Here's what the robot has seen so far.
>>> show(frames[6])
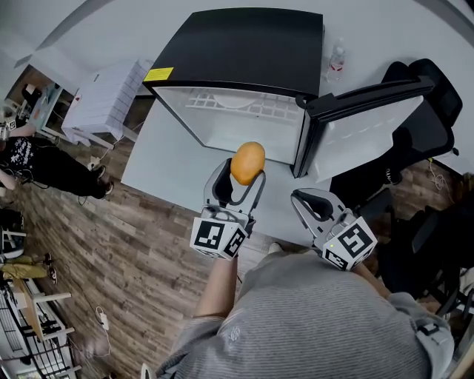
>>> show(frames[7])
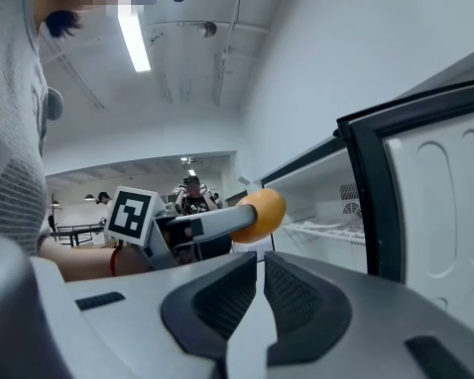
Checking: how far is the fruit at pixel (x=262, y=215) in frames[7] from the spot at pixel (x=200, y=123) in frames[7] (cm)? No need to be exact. 267cm
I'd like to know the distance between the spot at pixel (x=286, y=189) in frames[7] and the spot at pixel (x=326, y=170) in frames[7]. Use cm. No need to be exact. 22cm
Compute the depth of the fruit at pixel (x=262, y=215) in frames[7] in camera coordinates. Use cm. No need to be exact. 18cm
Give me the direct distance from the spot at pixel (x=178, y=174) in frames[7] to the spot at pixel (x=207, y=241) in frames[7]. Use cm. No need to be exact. 423cm
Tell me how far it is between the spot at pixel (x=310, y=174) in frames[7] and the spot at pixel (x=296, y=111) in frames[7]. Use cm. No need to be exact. 101cm
